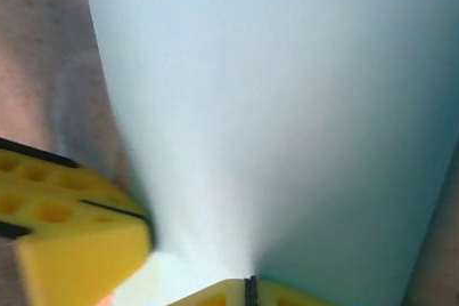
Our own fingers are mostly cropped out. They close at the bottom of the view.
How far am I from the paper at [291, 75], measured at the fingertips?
4.8 cm

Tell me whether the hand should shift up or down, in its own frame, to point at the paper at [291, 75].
up

